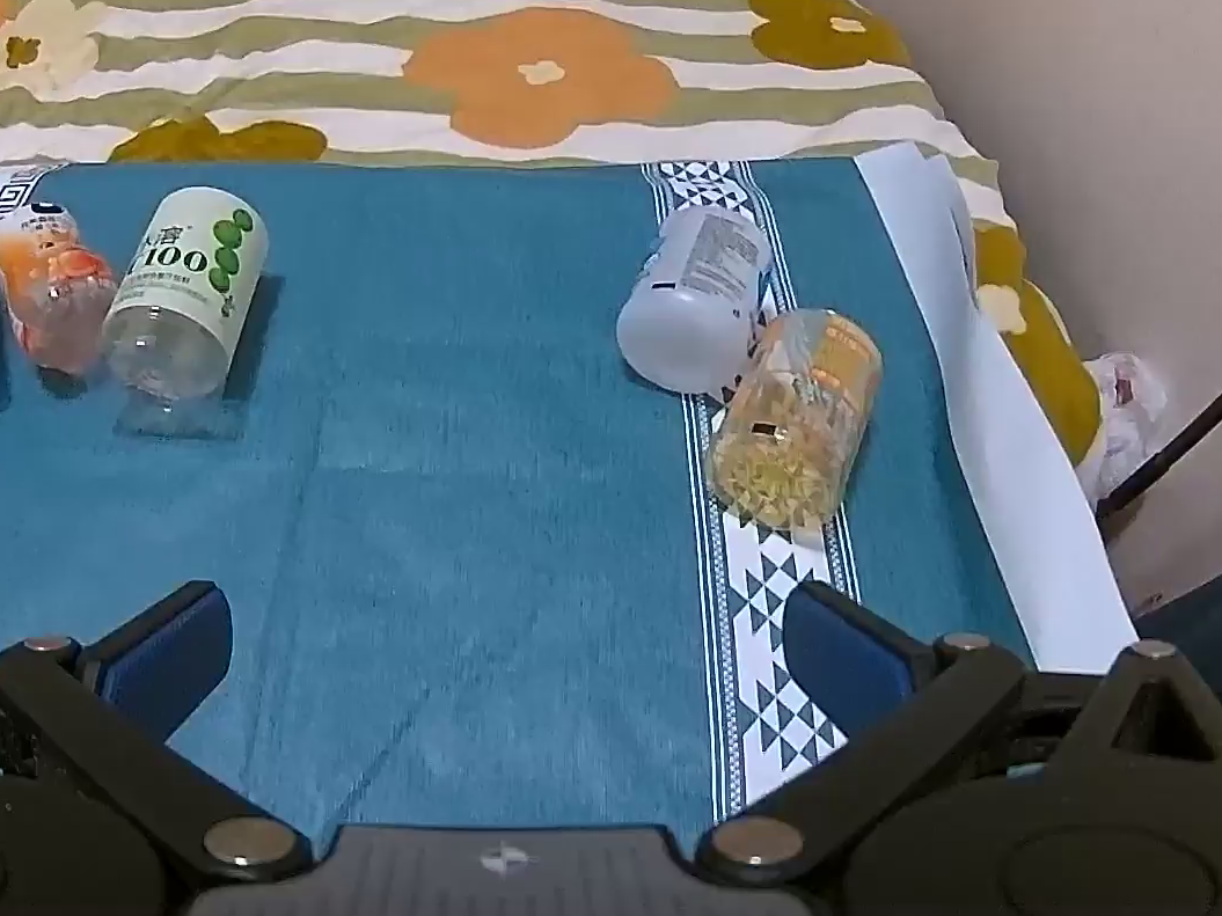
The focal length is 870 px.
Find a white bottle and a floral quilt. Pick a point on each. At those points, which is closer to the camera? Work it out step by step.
White bottle: pixel (683, 329), depth ≈ 37.0 cm
Floral quilt: pixel (439, 26), depth ≈ 96.1 cm
Compare the depths: 37.0 < 96.1
Closer to the camera: white bottle
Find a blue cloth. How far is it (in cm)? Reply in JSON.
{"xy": [445, 517], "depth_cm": 36.0}
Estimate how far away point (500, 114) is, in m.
0.86
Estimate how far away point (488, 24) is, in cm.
96.2
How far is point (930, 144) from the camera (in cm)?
78.2
